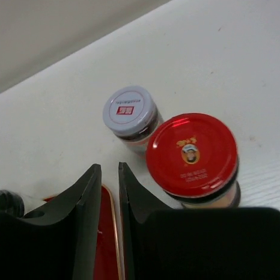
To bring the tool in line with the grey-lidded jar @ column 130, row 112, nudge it right.
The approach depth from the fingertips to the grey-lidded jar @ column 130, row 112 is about 112 mm.
